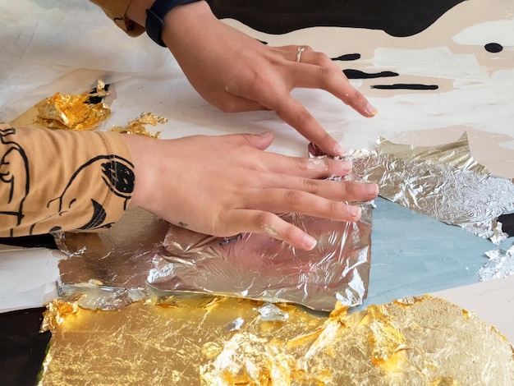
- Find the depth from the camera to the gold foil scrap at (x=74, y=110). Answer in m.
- 0.660 m
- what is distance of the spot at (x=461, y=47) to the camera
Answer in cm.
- 71.1 cm
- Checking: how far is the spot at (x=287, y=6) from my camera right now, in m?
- 0.757 m
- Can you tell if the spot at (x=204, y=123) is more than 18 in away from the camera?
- yes
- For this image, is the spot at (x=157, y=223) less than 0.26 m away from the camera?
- no
